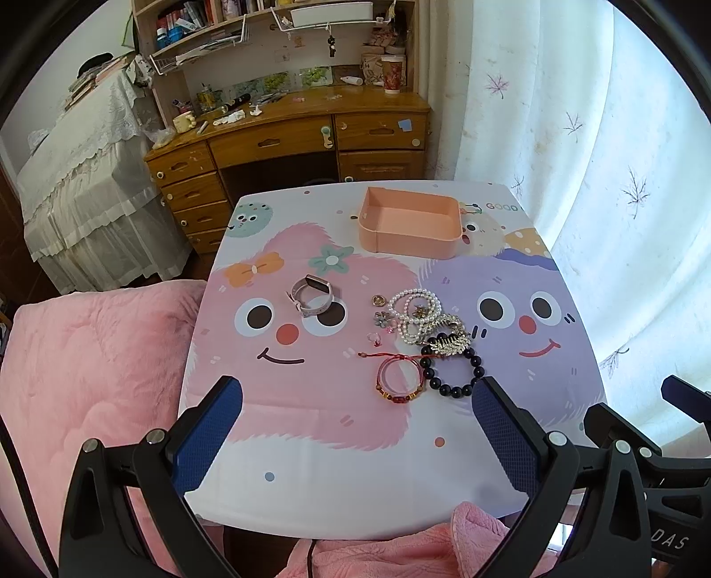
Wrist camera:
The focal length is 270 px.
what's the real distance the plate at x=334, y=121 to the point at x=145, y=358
Plate not visible.

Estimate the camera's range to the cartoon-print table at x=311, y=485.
About 271 mm.

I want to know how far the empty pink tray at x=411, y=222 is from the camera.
About 498 mm.

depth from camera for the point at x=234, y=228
About 529 mm.

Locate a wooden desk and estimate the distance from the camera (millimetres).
x=289, y=138, 853 mm

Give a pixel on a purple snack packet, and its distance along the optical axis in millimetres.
Not found.

